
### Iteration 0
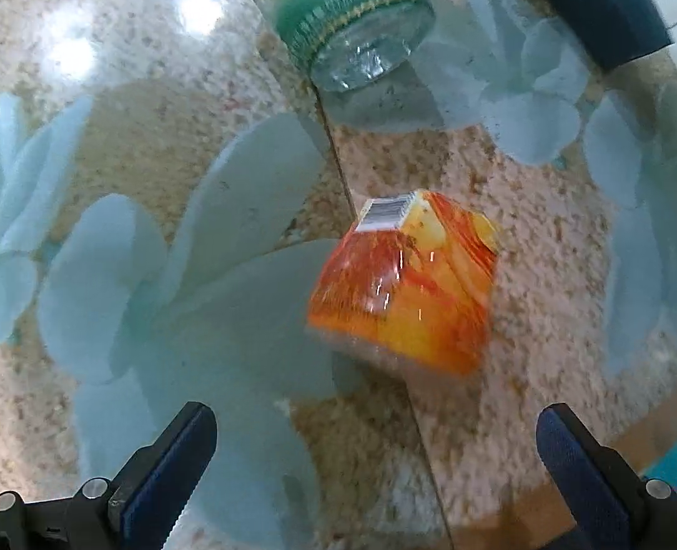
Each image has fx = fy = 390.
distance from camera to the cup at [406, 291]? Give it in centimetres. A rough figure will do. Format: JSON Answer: {"estimate_cm": 11}
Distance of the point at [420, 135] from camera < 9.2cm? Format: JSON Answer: {"estimate": false}
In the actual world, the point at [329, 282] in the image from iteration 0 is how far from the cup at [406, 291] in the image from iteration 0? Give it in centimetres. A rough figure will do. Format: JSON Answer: {"estimate_cm": 3}
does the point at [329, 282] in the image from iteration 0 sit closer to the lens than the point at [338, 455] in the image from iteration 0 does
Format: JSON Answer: {"estimate": true}

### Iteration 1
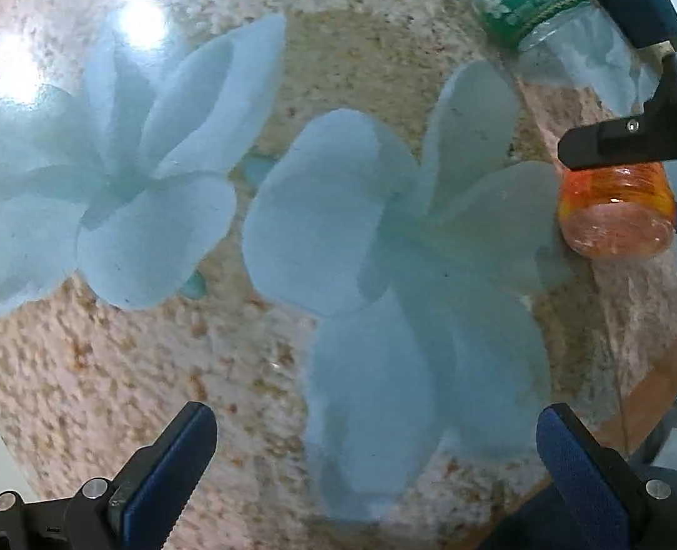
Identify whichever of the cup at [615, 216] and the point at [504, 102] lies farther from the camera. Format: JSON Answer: {"estimate": "point at [504, 102]"}

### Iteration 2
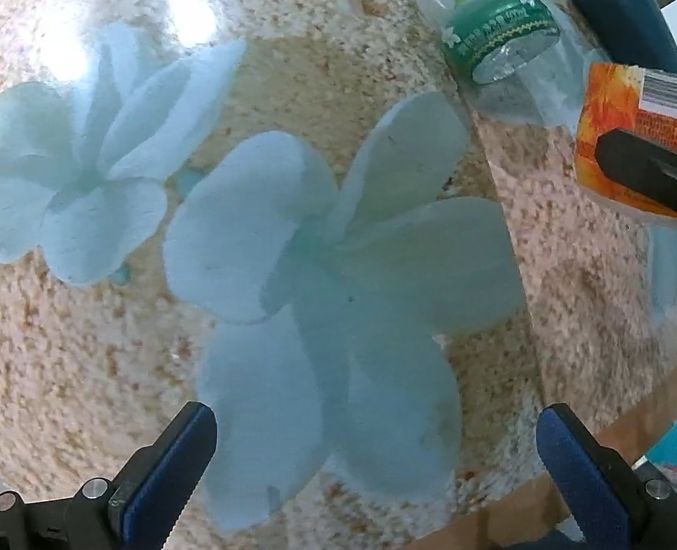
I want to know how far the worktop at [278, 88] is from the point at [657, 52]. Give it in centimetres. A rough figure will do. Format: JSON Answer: {"estimate_cm": 30}
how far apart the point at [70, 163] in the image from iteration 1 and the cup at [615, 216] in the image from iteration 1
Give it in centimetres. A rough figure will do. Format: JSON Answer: {"estimate_cm": 25}
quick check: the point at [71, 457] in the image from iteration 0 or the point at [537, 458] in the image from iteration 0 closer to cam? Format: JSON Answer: {"estimate": "point at [71, 457] in the image from iteration 0"}
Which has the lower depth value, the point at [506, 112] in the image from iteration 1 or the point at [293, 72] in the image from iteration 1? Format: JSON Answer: {"estimate": "point at [293, 72] in the image from iteration 1"}
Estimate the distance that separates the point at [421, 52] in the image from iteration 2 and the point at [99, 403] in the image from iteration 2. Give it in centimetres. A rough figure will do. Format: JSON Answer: {"estimate_cm": 26}
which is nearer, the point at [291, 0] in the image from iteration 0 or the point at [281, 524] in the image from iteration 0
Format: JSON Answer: {"estimate": "point at [291, 0] in the image from iteration 0"}
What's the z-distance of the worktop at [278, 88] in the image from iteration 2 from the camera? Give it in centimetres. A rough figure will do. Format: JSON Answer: {"estimate_cm": 18}
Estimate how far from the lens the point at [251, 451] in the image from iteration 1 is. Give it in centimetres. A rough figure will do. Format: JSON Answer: {"estimate_cm": 15}
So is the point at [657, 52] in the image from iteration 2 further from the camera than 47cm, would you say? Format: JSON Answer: {"estimate": false}
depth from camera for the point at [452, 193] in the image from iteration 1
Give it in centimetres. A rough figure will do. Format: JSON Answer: {"estimate_cm": 17}
